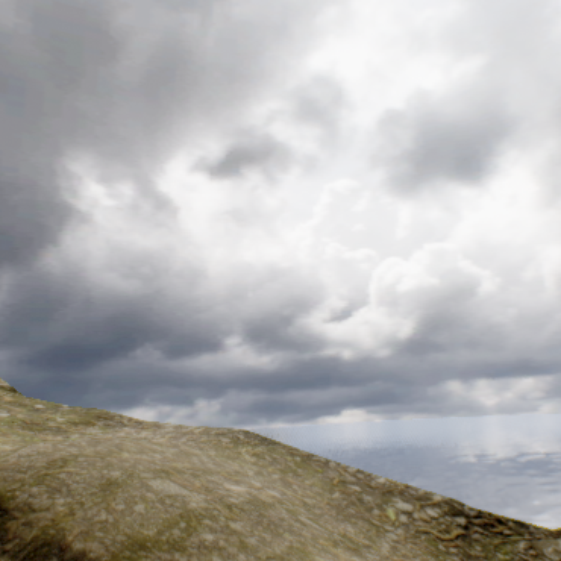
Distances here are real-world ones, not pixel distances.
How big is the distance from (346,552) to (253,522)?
4381 mm

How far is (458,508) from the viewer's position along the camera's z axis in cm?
3177

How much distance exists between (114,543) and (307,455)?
2295cm

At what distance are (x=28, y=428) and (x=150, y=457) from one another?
17894 mm

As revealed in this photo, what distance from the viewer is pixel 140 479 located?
1860cm

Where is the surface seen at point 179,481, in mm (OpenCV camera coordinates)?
(-4418, 8599, 20254)

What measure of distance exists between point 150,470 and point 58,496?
167 inches

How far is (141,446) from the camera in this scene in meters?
25.1

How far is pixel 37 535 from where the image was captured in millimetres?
14542

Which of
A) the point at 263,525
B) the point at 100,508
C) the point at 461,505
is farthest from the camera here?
the point at 461,505

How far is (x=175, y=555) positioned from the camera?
14655 millimetres

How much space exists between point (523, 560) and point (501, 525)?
8.71ft

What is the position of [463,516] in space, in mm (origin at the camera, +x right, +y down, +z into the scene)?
(10702, 14415, 31178)

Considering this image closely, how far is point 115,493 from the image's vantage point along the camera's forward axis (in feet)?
55.7

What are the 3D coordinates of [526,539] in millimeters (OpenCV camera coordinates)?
(13630, 14814, 29723)

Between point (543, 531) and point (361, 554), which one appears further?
point (543, 531)

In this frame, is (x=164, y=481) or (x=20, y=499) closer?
(x=20, y=499)

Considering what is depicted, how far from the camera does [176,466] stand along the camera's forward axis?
876 inches

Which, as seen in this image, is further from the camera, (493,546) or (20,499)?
(493,546)

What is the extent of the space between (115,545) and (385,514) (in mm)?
19646

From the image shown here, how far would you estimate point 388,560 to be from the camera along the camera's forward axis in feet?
77.2

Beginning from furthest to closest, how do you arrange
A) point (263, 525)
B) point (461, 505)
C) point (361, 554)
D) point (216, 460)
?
1. point (461, 505)
2. point (216, 460)
3. point (361, 554)
4. point (263, 525)

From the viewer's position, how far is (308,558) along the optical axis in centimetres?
1762
